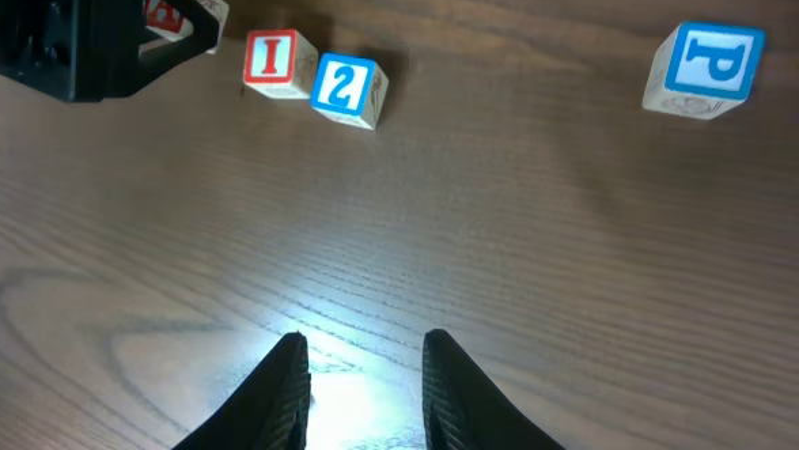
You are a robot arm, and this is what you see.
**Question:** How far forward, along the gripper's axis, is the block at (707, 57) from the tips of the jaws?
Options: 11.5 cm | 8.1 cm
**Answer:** 11.5 cm

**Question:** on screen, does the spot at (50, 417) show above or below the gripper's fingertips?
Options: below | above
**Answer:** below

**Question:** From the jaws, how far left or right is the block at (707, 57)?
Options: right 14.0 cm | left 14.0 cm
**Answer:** right 14.0 cm

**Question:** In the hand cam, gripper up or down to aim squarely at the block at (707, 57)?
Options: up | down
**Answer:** up

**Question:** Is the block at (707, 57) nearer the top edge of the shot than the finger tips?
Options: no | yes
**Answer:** yes

